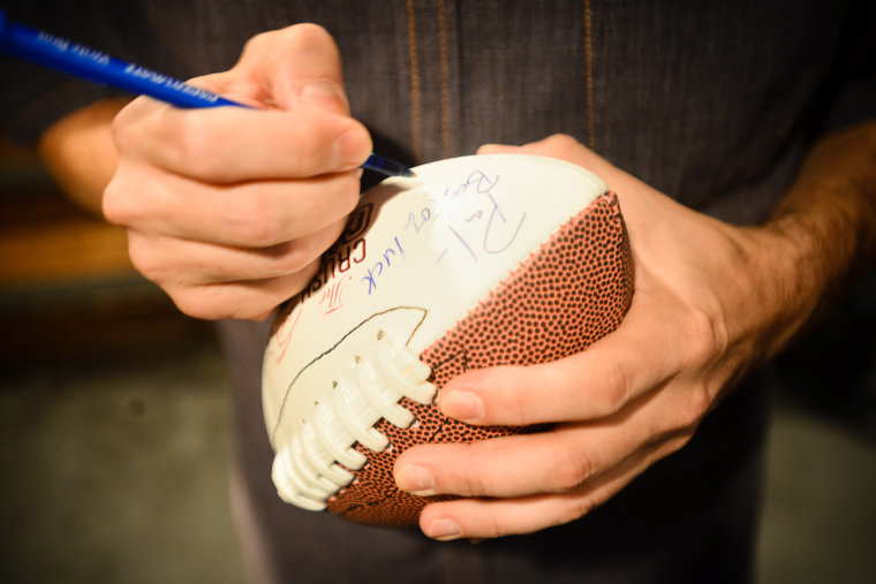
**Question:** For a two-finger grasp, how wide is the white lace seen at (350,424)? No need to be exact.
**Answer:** 3 cm wide.

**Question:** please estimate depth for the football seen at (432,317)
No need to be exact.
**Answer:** About 25 cm.

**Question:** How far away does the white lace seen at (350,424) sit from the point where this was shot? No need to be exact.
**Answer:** Approximately 26 cm.

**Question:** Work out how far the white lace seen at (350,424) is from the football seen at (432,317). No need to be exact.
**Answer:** Roughly 5 cm.

